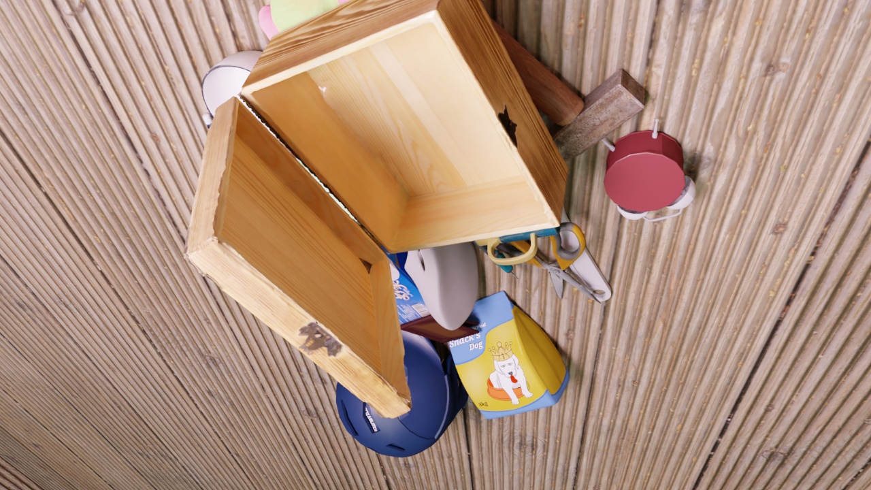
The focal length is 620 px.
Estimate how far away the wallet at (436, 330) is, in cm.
103.5
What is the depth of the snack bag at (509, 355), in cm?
108.2
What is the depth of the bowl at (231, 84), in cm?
80.2
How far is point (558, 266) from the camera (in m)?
0.907
